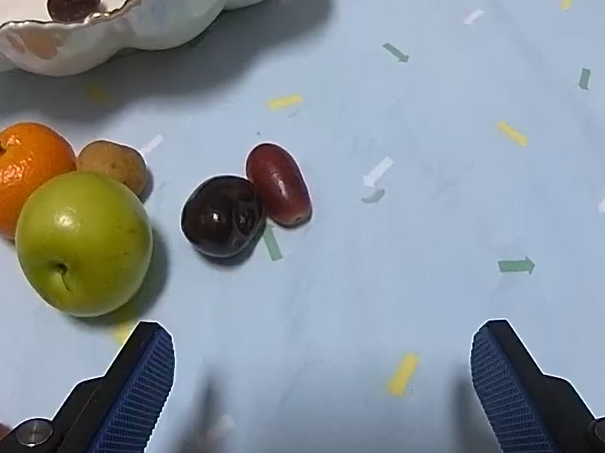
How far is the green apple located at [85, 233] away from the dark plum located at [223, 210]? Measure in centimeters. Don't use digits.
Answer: five centimetres
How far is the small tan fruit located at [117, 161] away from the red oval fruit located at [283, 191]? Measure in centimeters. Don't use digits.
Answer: six centimetres
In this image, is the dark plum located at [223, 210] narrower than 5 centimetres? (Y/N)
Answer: Y
